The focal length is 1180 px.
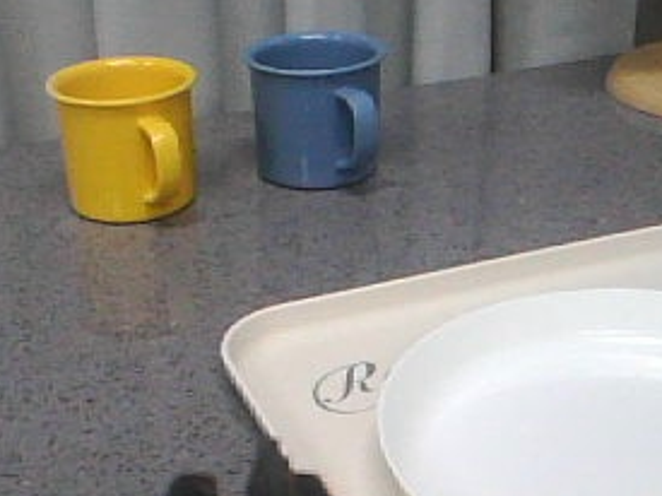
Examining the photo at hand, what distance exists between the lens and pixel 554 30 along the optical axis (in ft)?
2.703

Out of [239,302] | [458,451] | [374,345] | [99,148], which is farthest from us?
[99,148]

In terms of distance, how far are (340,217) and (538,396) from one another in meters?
0.190

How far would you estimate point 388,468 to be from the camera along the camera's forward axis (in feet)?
1.326

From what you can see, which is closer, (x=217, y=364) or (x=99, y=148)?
(x=217, y=364)

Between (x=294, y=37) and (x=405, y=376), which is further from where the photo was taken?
(x=294, y=37)

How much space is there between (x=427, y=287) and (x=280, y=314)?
67 mm

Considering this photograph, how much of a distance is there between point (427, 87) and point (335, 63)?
0.153 m

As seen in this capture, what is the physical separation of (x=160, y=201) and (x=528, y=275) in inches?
7.48

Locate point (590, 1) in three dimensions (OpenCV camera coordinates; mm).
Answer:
(175, -166, 821)

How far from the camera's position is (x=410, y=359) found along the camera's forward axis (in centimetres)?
43.0

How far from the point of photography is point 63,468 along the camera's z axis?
0.409m

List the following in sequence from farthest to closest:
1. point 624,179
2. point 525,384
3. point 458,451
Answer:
point 624,179
point 525,384
point 458,451

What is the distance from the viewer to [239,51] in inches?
29.86

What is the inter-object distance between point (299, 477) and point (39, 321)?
1.352 ft

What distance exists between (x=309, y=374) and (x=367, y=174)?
21.0 centimetres

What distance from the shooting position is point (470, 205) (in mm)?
615

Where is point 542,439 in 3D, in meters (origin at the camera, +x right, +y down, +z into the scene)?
(0.073, 0.067, 0.415)

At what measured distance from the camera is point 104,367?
473mm

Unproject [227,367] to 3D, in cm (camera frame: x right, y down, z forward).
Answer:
(-3.9, 4.5, 44.6)

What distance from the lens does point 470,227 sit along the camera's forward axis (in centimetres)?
59.0

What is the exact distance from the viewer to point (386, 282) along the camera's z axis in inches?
21.16

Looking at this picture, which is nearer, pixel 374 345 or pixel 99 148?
pixel 374 345
